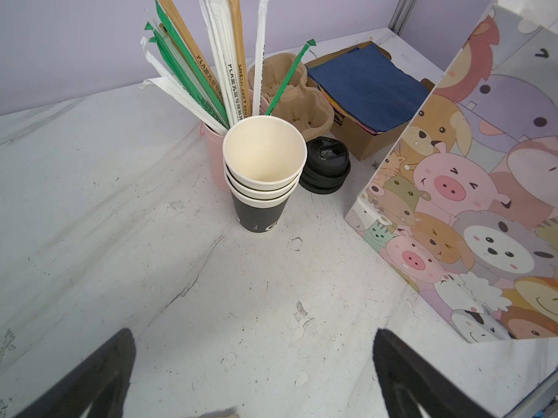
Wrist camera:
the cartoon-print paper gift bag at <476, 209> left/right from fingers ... right by 193 mm
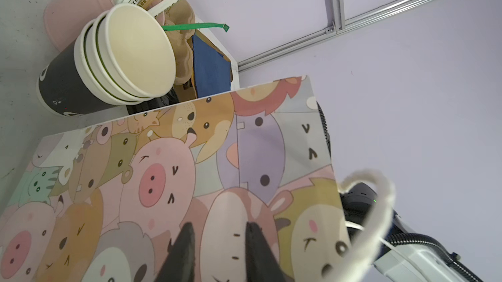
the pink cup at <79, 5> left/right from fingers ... left by 162 mm
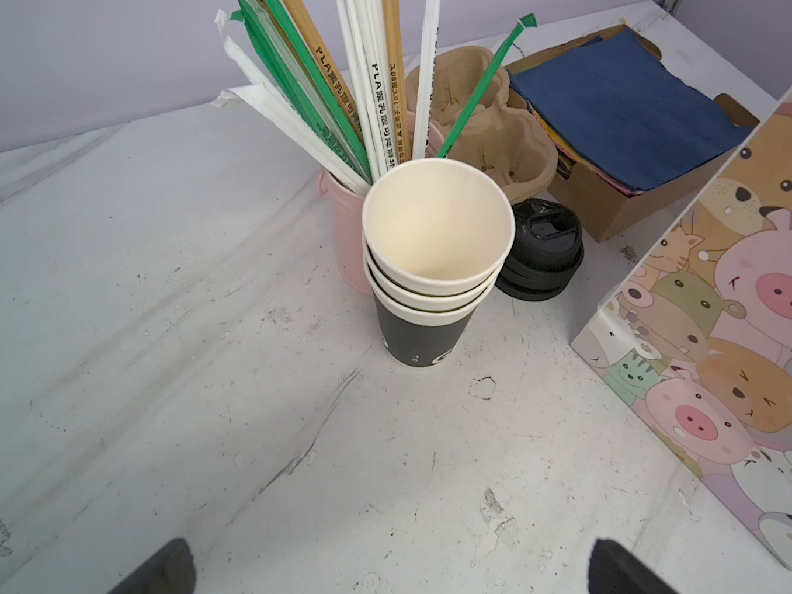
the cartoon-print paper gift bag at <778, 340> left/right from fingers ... right by 201 mm
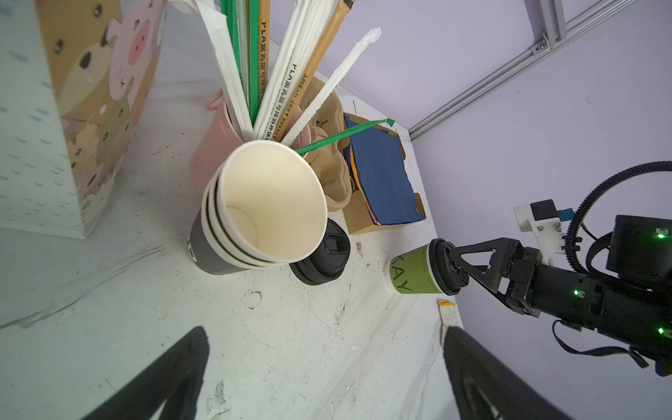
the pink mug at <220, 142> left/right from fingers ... left by 101 mm
